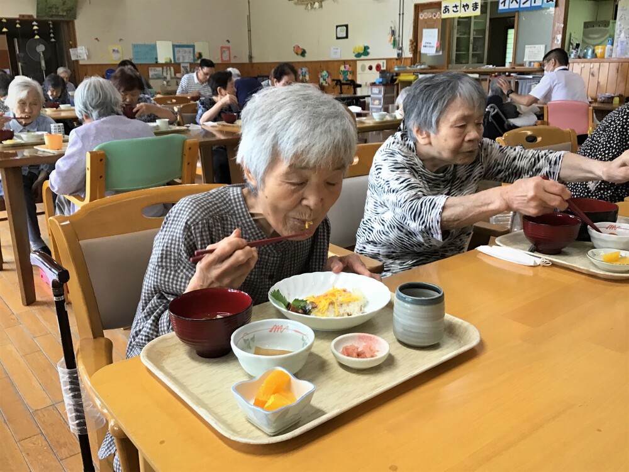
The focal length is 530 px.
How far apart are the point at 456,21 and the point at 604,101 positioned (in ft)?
9.28

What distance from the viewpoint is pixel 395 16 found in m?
8.36

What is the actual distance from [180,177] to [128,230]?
5.13 feet

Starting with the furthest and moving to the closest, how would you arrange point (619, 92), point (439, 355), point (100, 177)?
1. point (619, 92)
2. point (100, 177)
3. point (439, 355)

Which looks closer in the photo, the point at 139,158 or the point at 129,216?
the point at 129,216

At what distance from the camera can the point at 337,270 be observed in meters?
1.25

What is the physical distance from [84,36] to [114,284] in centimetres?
939

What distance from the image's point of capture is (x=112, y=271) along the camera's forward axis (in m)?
1.26

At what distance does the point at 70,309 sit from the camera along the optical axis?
9.73ft

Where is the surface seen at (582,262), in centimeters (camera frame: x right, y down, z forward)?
(67, 7, 133)

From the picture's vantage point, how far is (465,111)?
1552mm

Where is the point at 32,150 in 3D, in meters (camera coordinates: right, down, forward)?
(-1.64, -0.50, 3.10)

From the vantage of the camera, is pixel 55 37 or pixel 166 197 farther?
pixel 55 37

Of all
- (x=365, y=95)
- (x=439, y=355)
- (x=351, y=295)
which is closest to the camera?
(x=439, y=355)

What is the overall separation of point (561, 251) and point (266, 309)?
82 centimetres

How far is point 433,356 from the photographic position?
90 centimetres

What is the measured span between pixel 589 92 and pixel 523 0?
4.77 ft

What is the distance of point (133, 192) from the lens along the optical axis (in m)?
1.33

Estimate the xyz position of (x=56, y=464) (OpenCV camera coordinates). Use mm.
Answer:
(-865, 768, 1788)

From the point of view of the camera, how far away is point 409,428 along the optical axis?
0.72 m

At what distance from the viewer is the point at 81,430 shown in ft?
3.94

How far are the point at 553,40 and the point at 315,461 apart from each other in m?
7.25

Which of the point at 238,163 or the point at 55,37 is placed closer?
the point at 238,163
